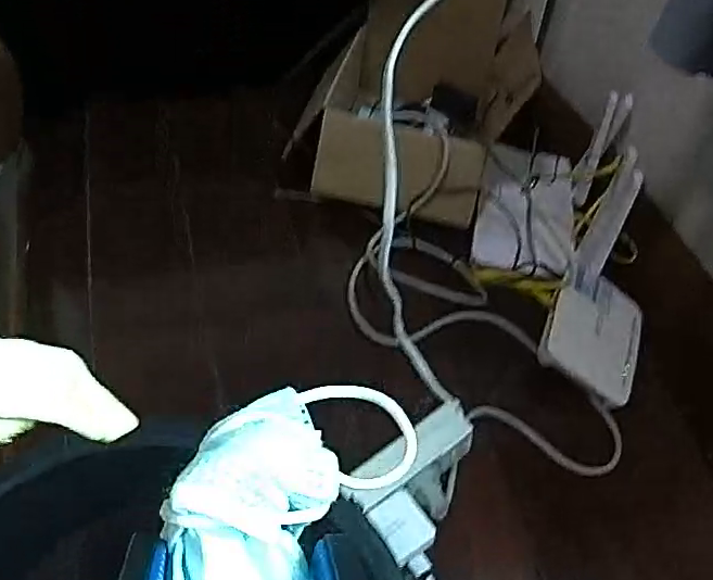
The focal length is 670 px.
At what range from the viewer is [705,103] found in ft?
2.243

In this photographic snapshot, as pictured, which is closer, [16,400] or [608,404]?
[16,400]

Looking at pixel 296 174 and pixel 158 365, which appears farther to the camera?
pixel 296 174

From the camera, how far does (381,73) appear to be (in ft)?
2.995

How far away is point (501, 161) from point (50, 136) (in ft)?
2.021

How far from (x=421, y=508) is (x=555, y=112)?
663 mm

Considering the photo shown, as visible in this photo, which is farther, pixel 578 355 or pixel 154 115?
pixel 154 115

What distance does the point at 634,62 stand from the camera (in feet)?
2.578

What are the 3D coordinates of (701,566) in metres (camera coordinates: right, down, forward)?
(0.355, 0.253, 0.559)

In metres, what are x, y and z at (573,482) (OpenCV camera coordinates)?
(0.215, 0.177, 0.603)

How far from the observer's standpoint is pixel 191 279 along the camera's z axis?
0.713 meters

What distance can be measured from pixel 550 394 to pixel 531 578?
7.79 inches

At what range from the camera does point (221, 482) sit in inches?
4.37

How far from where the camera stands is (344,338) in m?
0.685

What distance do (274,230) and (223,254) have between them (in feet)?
0.233

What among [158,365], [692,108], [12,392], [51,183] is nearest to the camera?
[12,392]

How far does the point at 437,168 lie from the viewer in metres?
0.765

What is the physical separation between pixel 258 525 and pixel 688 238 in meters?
0.783

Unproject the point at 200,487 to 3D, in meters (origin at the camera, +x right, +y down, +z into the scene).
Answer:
(-0.027, 0.034, 0.109)

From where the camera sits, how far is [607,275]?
796 mm

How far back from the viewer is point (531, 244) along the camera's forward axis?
756 mm

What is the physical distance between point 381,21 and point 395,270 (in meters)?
0.392

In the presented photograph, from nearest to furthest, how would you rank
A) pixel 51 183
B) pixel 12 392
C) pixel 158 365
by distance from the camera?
1. pixel 12 392
2. pixel 158 365
3. pixel 51 183
